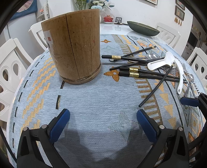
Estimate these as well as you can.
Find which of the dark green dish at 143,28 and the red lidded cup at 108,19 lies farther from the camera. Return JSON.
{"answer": "red lidded cup"}
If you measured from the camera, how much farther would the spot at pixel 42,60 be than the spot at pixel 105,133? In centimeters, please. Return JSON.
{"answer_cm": 11.6}
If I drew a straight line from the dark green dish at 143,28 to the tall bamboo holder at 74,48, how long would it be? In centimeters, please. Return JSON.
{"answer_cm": 53.0}
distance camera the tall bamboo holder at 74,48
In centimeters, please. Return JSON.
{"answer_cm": 9.2}
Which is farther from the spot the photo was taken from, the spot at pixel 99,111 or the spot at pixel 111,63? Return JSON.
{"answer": "spot at pixel 111,63"}
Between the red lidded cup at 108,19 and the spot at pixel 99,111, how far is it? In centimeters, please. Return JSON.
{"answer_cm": 91.8}
